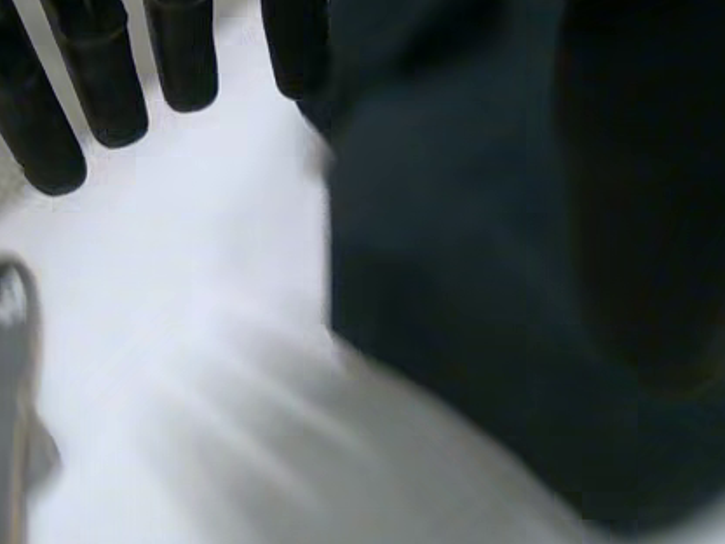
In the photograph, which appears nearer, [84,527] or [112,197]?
[84,527]

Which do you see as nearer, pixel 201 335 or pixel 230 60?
pixel 201 335

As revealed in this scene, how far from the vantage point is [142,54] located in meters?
0.725

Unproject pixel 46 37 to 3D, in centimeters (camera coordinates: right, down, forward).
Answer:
(-31.2, -23.2, 65.9)

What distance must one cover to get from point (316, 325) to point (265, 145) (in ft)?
0.635

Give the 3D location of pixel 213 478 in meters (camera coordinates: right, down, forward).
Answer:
(-0.056, 0.077, 0.248)

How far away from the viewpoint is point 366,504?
21.4 cm

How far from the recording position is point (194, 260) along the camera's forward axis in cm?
37.6

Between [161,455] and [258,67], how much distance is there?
0.399m

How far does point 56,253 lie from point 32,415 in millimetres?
193

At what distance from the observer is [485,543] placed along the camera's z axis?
19.2 centimetres

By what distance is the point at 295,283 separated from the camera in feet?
1.038

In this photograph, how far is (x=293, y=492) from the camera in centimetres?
22.9

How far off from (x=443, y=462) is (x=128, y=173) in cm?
41.8

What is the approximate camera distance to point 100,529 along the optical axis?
0.253 meters

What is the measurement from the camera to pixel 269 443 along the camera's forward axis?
24.9 centimetres

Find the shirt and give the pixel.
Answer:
[478, 243]

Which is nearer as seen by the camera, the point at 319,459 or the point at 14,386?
the point at 319,459
